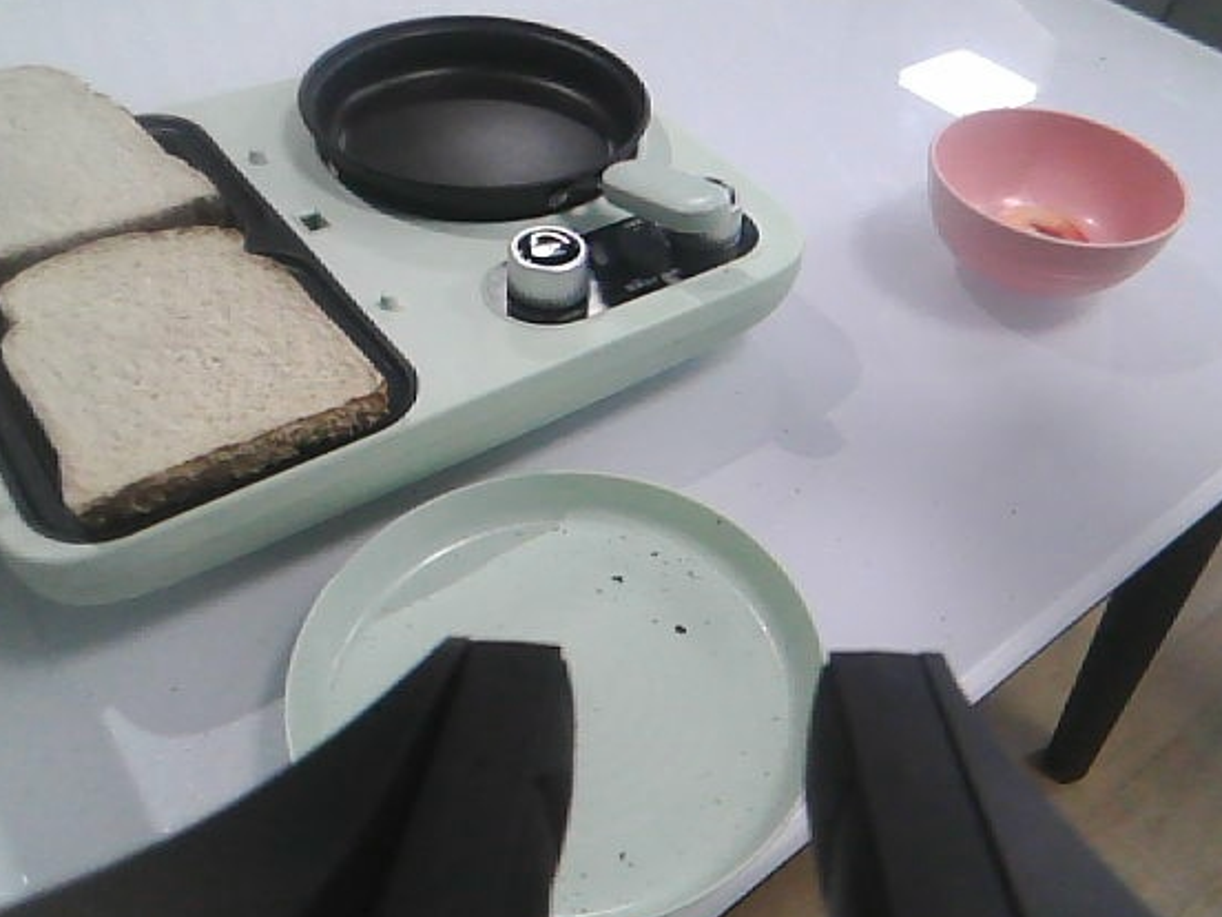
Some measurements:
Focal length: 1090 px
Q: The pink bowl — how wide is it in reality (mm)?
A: 134 mm
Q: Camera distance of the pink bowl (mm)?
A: 614 mm
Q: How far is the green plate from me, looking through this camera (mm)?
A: 413 mm
